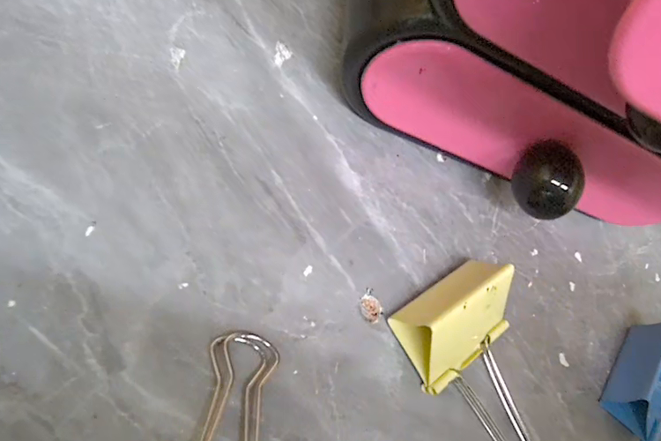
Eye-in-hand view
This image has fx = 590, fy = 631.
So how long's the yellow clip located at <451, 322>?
2.0 in end to end.
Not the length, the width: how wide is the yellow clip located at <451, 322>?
roughly 1.3 in
